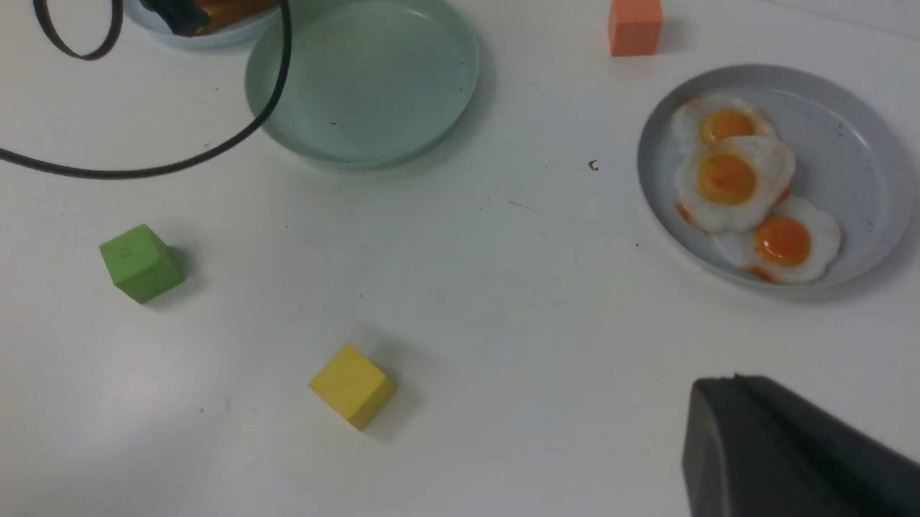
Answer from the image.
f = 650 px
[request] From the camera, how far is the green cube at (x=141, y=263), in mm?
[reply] It's roughly 439 millimeters from the lens.
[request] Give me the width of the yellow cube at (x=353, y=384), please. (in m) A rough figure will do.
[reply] About 0.05 meters across.
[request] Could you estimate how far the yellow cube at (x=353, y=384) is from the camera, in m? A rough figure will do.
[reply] Its depth is about 0.40 meters.
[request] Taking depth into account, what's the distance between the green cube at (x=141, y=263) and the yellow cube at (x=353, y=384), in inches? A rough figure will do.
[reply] Just about 7 inches.
